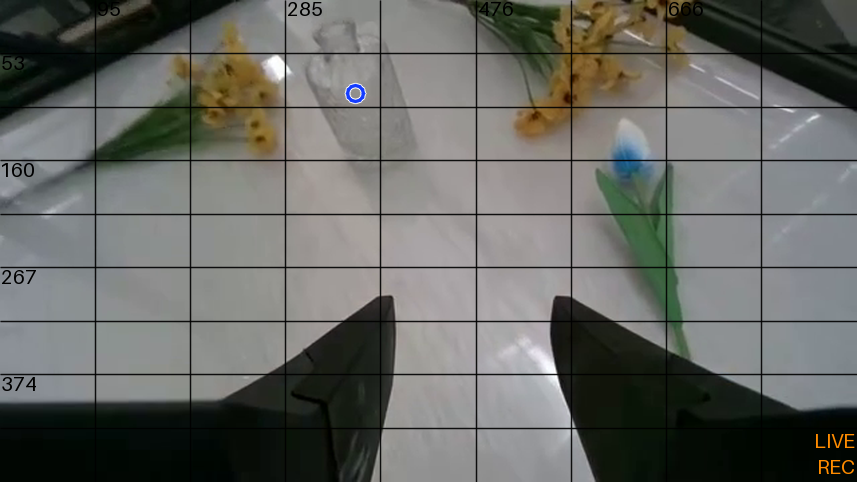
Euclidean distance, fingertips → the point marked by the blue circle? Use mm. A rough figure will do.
about 243mm

